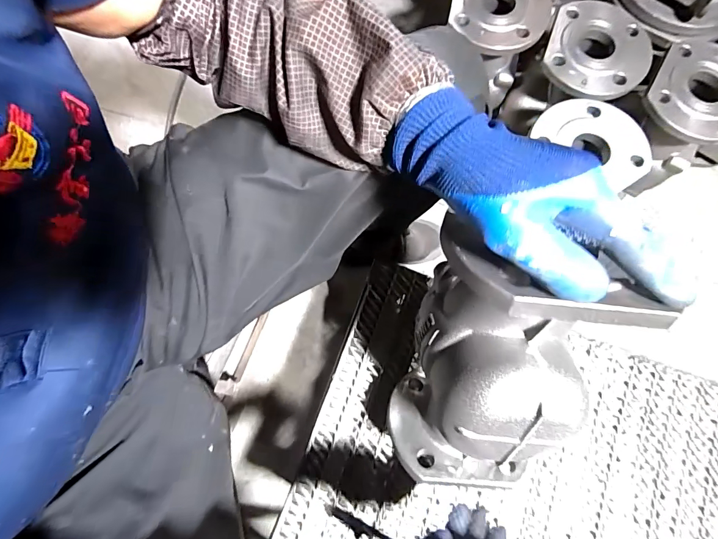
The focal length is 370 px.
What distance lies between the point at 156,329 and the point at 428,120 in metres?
0.271

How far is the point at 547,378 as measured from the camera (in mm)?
273

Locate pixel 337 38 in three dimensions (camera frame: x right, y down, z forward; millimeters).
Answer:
(-13, -136, 212)

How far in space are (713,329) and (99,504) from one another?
0.988 meters

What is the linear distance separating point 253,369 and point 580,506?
53.6 centimetres

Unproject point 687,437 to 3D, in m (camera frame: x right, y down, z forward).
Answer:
(0.430, 0.220, 0.488)

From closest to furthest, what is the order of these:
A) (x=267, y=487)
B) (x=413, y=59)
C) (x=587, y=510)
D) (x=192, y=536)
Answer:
(x=413, y=59) → (x=192, y=536) → (x=587, y=510) → (x=267, y=487)

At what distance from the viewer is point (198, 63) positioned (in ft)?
0.796

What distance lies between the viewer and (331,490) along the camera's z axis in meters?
0.475

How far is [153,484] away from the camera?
33.5cm

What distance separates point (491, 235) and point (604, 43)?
1.797 feet

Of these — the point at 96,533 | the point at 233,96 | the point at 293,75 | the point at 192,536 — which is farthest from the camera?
the point at 192,536

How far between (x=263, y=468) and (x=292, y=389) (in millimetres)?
143

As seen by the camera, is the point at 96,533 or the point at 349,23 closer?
the point at 349,23

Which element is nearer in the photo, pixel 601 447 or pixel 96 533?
pixel 96 533

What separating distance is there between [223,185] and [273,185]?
0.043 m

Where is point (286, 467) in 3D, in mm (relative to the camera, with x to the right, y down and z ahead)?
(-132, 356, 666)

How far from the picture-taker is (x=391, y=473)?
48.4 centimetres

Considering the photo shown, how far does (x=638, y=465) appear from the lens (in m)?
0.482

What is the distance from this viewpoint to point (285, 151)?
291 millimetres

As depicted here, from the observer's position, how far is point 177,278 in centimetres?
33.1

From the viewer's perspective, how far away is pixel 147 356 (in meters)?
0.306

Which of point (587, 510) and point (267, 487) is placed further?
point (267, 487)
